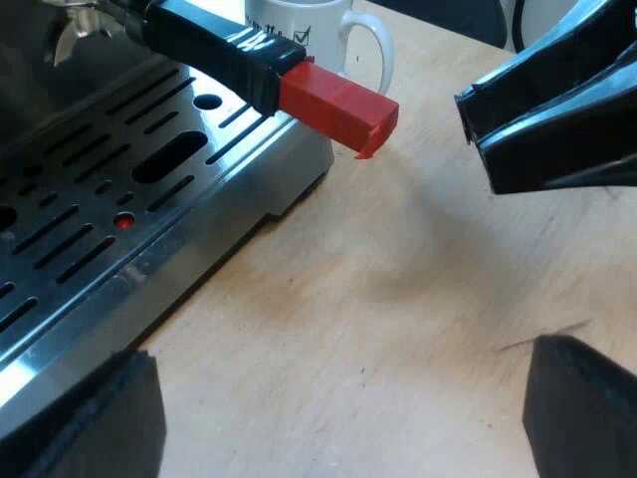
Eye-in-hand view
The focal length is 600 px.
> depth from camera for the red block @ x=337, y=104
[meters]
0.233 m
> Can you tell how far the spot at x=462, y=362 is from the camera? [meters]
0.347 m
> How far from the camera would you say the spot at x=10, y=308 is? [meters]
0.278 m
> How far is the white mug @ x=323, y=34 from where the picture was taken? [meters]
0.440 m
